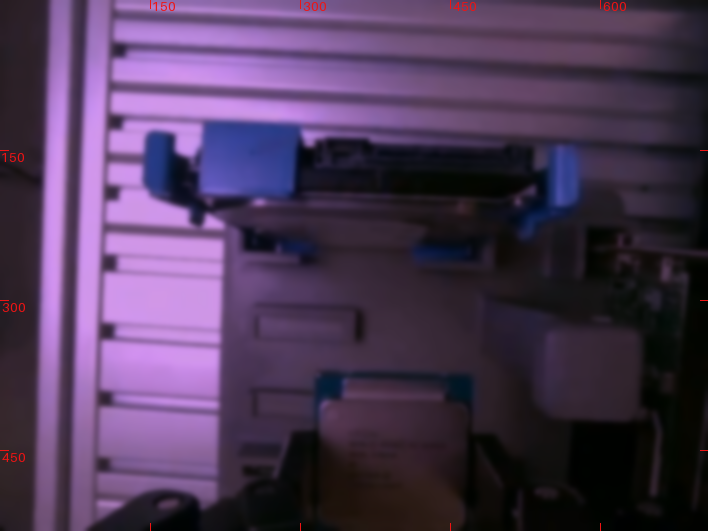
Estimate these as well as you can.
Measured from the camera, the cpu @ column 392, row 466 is 13 centimeters away.
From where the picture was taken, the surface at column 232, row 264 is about 30 centimeters away.
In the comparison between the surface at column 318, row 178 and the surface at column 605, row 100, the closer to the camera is the surface at column 318, row 178.
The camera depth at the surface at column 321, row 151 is 15 centimeters.
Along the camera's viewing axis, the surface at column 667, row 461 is 23 centimeters out.
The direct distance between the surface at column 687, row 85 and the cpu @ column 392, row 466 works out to 28 centimeters.
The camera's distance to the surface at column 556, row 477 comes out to 29 centimeters.
